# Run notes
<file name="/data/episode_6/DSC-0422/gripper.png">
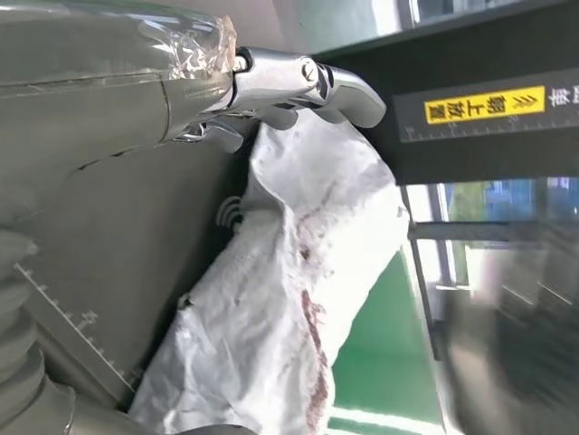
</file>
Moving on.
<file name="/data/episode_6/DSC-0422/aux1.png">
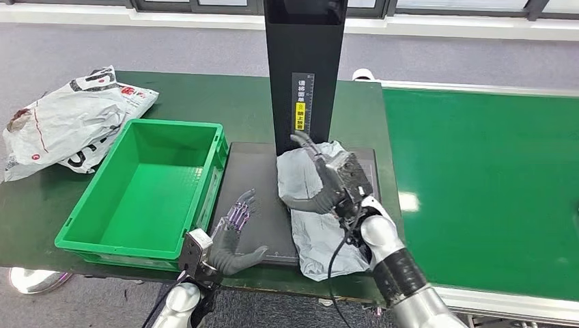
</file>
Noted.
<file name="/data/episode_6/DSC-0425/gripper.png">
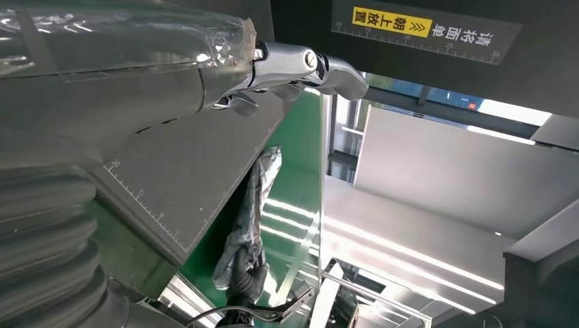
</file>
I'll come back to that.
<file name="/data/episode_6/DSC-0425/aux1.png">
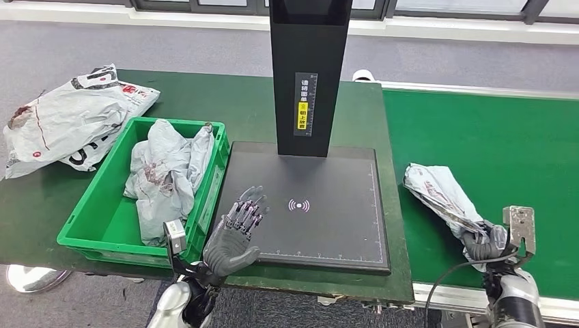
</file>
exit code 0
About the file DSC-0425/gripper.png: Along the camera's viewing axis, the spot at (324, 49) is 43.0 cm out.
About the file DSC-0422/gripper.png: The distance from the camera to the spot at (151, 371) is 24.7 cm.
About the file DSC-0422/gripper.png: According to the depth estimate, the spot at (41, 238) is 18.8 cm from the camera.
